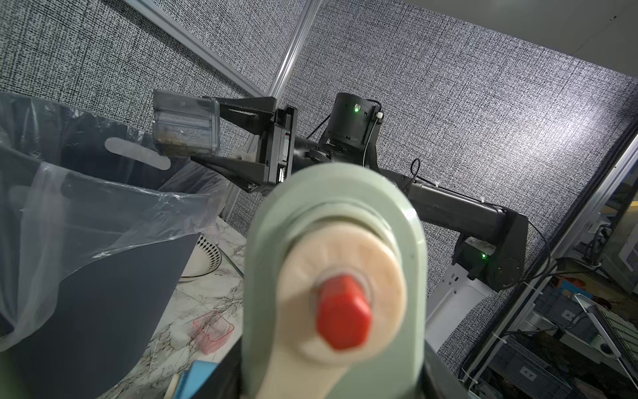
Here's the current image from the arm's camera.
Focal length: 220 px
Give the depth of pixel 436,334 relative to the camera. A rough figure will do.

40 cm.

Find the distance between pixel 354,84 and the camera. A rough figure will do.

76 cm.

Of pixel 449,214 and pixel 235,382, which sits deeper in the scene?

Pixel 449,214.

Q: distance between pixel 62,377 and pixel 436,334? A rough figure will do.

50 cm.

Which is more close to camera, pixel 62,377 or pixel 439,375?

Pixel 439,375.

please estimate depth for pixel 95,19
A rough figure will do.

41 cm.

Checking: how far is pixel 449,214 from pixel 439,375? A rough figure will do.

32 cm.

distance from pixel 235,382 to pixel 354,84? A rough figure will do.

83 cm.

